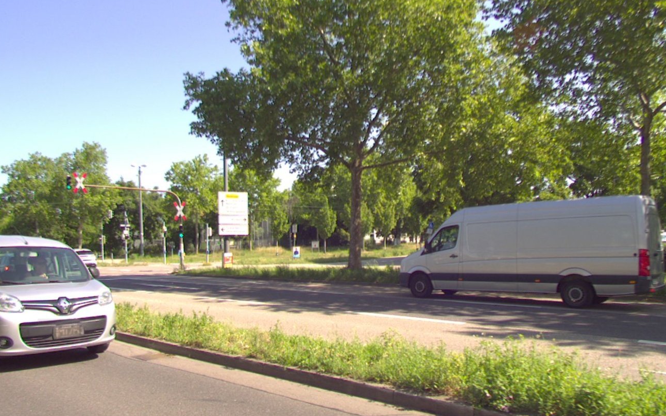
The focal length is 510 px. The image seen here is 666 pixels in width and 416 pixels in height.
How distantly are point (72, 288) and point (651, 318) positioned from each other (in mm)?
11662

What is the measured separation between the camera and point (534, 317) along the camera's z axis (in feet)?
38.8

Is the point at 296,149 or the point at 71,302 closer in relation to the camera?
the point at 71,302

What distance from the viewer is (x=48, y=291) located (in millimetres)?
7944

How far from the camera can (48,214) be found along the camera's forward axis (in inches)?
2506

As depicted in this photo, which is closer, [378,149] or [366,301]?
[366,301]

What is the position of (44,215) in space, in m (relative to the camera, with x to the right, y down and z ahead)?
(-35.67, 0.99, 62.99)

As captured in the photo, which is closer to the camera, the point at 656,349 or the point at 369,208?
the point at 656,349

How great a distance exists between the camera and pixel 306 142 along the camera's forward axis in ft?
88.0

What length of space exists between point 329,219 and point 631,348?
5992 centimetres

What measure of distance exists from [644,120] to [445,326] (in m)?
13.5

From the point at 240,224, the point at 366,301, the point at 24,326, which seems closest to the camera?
the point at 24,326

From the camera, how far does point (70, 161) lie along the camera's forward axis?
6713 centimetres

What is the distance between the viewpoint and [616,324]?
1041 cm

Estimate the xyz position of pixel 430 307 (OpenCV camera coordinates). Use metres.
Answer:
(2.70, 2.67, 14.13)

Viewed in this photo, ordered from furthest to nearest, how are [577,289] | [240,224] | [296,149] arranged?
1. [240,224]
2. [296,149]
3. [577,289]

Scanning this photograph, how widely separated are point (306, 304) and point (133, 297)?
7106 mm

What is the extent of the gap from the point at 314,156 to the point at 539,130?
39.9 ft

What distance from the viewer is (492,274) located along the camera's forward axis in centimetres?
1353

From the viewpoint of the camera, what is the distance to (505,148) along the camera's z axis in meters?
21.7

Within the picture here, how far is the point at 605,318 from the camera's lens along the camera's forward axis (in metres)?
11.3

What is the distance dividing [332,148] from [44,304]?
1913 cm

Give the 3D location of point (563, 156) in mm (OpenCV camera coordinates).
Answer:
(10019, -2173, 22653)
